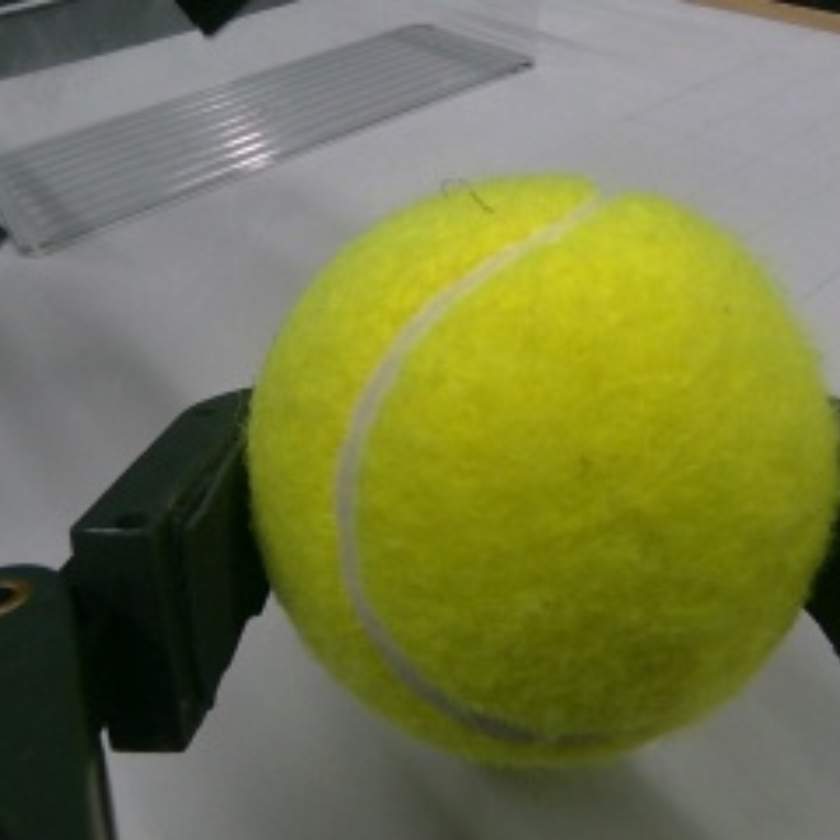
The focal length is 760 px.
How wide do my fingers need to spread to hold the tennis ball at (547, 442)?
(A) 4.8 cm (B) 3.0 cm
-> A
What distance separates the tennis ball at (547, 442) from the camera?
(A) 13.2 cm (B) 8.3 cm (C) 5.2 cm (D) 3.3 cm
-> C
